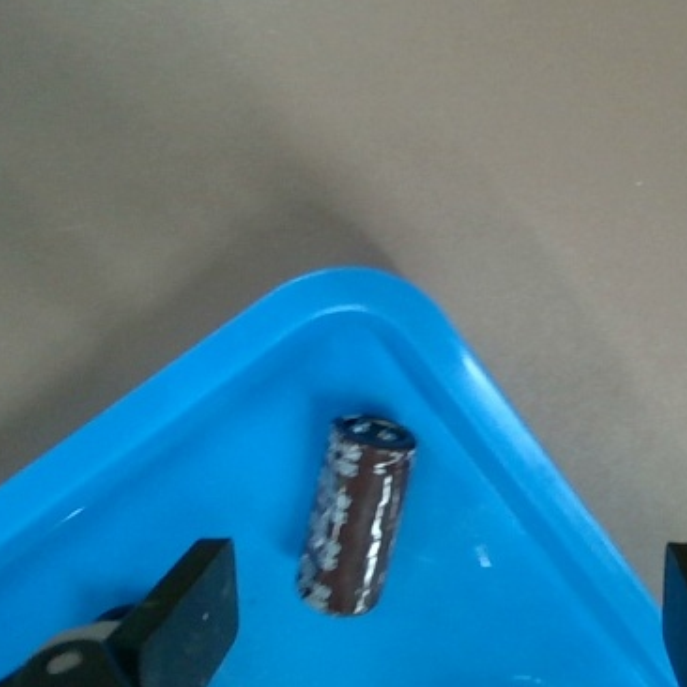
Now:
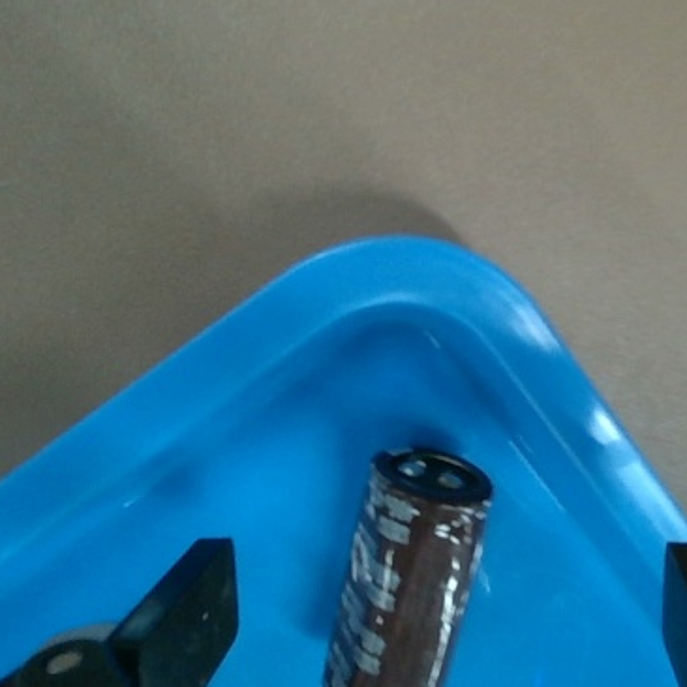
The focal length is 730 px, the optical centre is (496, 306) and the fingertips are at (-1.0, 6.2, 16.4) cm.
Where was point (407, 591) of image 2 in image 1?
[356, 511]
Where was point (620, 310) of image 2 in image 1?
[512, 317]
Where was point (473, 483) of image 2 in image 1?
[403, 437]
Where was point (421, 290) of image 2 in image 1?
[369, 304]
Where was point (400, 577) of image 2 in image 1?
[351, 499]
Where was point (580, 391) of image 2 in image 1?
[489, 389]
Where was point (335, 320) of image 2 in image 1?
[303, 323]
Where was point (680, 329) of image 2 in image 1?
[558, 333]
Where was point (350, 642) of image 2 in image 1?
[315, 551]
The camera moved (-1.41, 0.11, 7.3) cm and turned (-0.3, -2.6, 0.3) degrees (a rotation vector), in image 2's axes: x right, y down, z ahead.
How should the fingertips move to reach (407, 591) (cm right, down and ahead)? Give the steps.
Match in image 1: (356, 511)
Lens distortion: small
Corrected for the turn = (356, 511) rotated by (0.3, 2.6, -0.3) degrees = (391, 506)
Shift in y = 506 − 591 = -85 px
Pixels from centre = 506 − 306 = 200 px
Depth = (focal length × move down − pixels from centre × move ahead) / shift = (730 × 0.11 − 200 × 7.3) / (-85) = (80.3 − 1460) / (-85) = -1379.7 / (-85) = 16.2 cm
Right of the camera = (x − centre x) × depth / focal length = (407 − 496) × 16.2 / 730 = -2.0 cm
Down from the camera = (y − centre y) × depth / focal length = (591 − 306) × 16.2 / 730 = 6.3 cm
Offset = (right, down, depth) − fingertips = (-2.0, 6.3, 16.2) − (-1.0, 6.2, 16.4) = (-1.0, 0.1, -0.2) cm
Would the fingertips close on that exact spot? yes
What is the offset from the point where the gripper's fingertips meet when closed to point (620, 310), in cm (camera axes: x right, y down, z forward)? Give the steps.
Match in image 1: (512, 317)
Lens distortion: small
Corrected for the turn = (512, 317) rotated by (0.3, 2.6, -0.3) degrees = (545, 313)
Shift in x = 545 − 620 = -75 px
Pixels from centre = 545 − 496 = 49 px
Depth = (focal length × move right − pixels from centre × move ahead) / shift = (730 × (-1.41) − 49 × 7.3) / (-75) = (-1029.3 − 357.7) / (-75) = -1387 / (-75) = 18.5 cm
Right of the camera = (x − centre x) × depth / focal length = (620 − 496) × 18.5 / 730 = 3.1 cm
Down from the camera = (y − centre y) × depth / focal length = (310 − 306) × 18.5 / 730 = 0.1 cm
Offset = (right, down, depth) − fingertips = (3.1, 0.1, 18.5) − (-1.0, 6.2, 16.4) = (4.1, -6.1, 2.1) cm
Would the fingertips close on that exact spot? no
